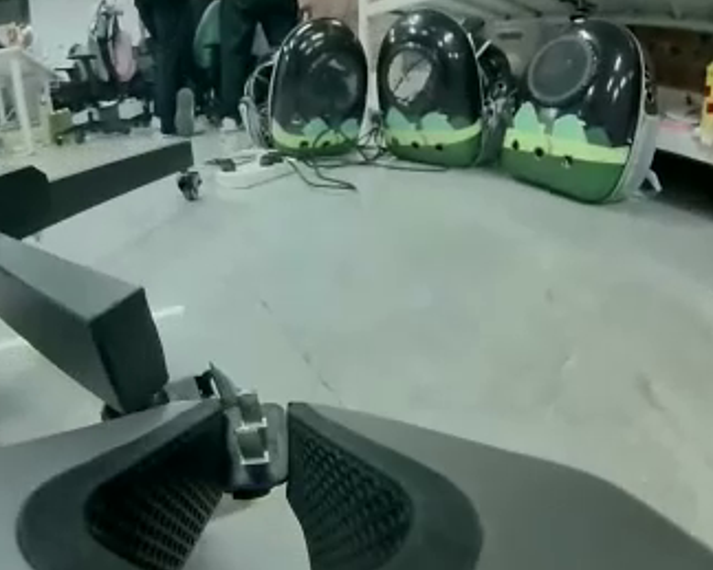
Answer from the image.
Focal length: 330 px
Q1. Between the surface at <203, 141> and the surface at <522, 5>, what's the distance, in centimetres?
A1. 152.1 cm.

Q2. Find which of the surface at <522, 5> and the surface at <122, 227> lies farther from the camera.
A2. The surface at <522, 5>.

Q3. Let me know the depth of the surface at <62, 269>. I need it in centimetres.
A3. 11.0 cm.

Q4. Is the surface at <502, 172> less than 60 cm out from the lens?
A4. No.

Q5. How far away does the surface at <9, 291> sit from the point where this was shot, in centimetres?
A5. 10.7 cm.

